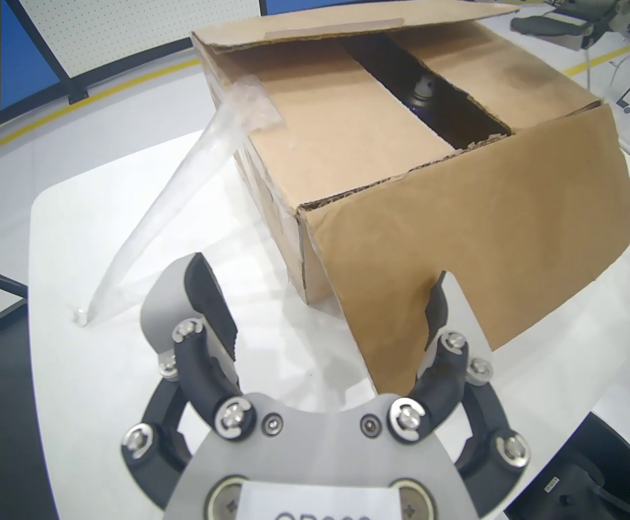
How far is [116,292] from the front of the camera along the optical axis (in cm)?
26.1

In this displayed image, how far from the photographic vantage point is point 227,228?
0.983 feet

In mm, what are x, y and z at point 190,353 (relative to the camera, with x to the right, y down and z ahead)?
(-41, 30, 74)

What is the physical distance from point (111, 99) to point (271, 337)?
86.69 inches

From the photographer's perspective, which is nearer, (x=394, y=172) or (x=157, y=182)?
(x=394, y=172)

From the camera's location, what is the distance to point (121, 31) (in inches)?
54.45

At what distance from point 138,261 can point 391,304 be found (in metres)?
0.303

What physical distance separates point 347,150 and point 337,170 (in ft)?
0.057

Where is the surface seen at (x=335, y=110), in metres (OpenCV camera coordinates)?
(0.011, -0.097, 0.150)

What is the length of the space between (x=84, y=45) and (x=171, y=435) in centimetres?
243.2

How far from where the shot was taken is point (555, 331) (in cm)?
24.2

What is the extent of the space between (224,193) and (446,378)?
330 mm

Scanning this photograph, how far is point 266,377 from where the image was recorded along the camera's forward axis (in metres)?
0.226

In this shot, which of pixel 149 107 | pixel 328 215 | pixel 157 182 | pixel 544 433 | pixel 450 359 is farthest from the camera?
pixel 149 107

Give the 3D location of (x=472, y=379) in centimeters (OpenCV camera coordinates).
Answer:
(5.3, 4.1, 7.9)

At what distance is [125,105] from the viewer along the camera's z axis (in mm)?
1448

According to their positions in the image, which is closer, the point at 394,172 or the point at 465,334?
the point at 465,334

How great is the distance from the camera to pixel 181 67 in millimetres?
1634

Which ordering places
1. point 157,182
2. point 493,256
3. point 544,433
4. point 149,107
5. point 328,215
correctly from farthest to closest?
point 149,107, point 157,182, point 544,433, point 493,256, point 328,215

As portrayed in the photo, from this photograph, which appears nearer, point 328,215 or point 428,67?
point 328,215

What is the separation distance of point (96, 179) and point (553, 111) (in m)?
0.551

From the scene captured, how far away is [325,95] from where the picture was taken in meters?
0.158

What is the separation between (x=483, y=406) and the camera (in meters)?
0.072
